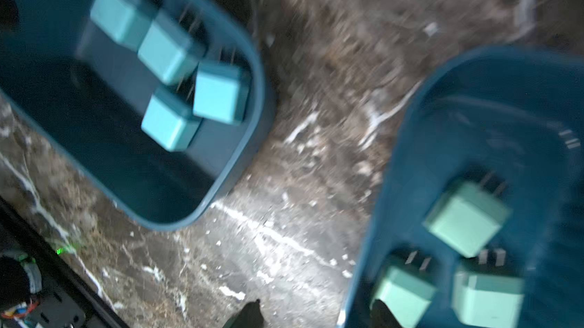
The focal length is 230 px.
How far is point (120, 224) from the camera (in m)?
0.275
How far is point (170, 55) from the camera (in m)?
0.212
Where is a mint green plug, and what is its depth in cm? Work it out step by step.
Pixel: (467, 215)
Opposite edges: (448, 244), (486, 190)
Span in the image = sqrt((486 - 448)^2 + (244 - 190)^2) = 66 px
Real span: about 5.0 cm
Distance from the camera = focal length * real span / span in the image = 230 * 5.0 / 66 = 17.4 cm
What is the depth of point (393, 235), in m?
0.220
